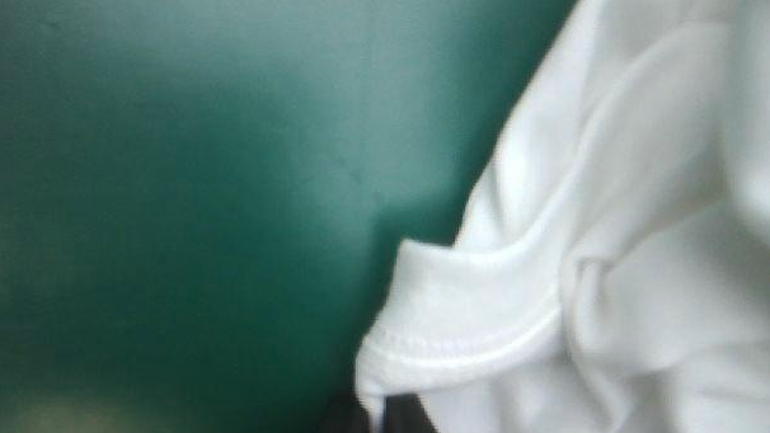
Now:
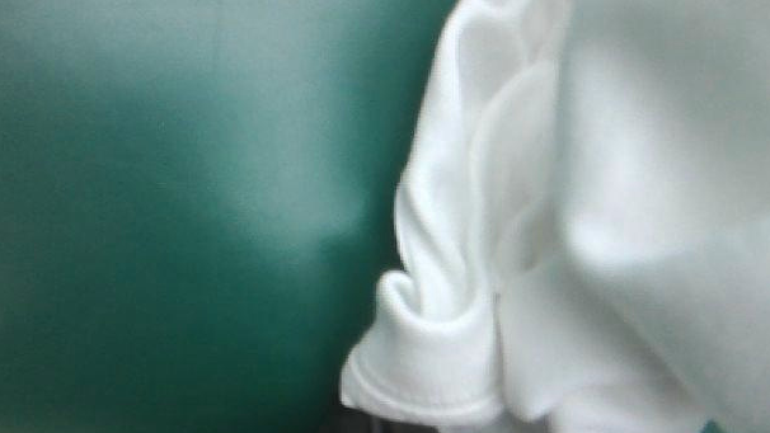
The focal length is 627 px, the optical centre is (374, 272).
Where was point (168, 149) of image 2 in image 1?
[261, 121]
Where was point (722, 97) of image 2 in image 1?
out of view
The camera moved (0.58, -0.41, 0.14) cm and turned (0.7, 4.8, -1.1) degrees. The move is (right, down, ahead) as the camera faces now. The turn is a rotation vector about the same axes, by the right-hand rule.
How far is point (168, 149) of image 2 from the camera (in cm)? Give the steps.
Same point in image 1: (261, 121)
Lens distortion: small
With the camera's turn undone = (261, 121) rotated by (-0.7, -4.8, 1.1) degrees = (209, 124)
Disparity in x = 209 - 168 = 41 px
Pixels from centre = 209 - 374 = -165 px
Depth = (focal length × move right - pixels from centre × move ahead) / disparity = (627 × 0.58 - (-165) × 0.14) / 41 = (363.66 - (-23.1)) / 41 = 386.76 / 41 = 9.4 cm
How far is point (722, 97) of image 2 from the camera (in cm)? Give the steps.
Same point in image 1: out of view, so can't triangulate
Depth by eye ≈ 9.9 cm
